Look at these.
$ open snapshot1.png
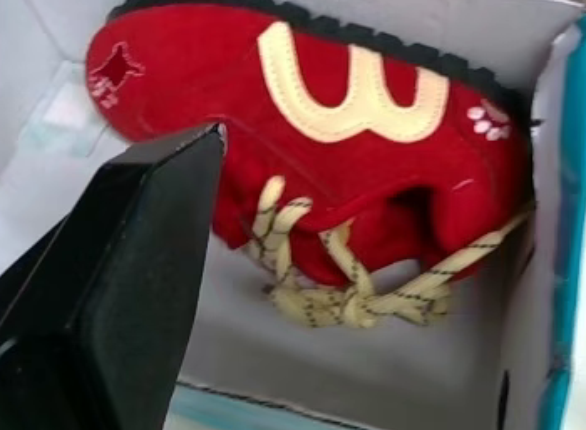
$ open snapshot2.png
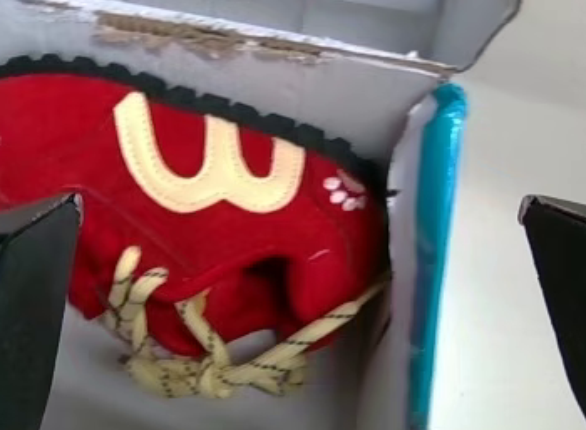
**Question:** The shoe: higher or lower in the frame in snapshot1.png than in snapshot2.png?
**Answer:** Higher.

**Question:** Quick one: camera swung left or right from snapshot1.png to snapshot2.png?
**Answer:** Right.

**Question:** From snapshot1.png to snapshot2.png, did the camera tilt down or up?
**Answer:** Up.

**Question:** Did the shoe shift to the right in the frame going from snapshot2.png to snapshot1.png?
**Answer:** Yes.

